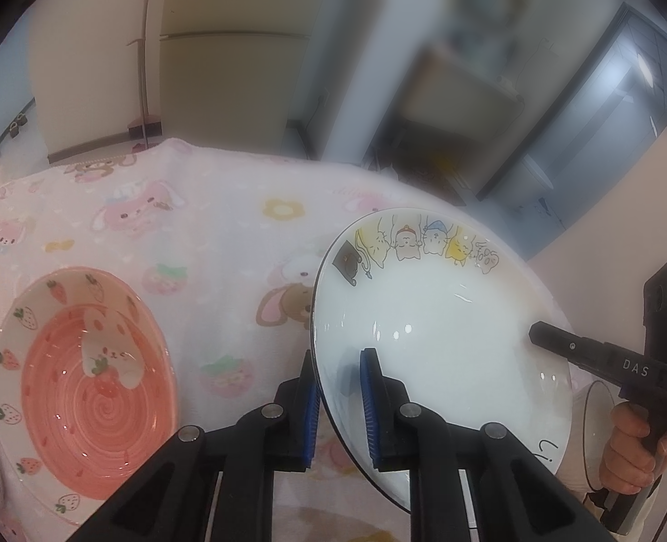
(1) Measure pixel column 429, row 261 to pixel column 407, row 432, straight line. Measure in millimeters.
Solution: 143 mm
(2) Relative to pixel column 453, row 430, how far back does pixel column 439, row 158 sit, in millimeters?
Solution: 1945 mm
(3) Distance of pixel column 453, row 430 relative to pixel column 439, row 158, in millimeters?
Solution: 2319 mm
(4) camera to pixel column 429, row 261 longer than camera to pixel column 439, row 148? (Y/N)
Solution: N
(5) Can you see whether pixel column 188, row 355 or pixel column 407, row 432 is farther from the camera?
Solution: pixel column 188, row 355
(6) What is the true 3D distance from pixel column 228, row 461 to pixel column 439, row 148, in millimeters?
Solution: 2432 mm
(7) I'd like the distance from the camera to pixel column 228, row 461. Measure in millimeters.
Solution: 55 mm
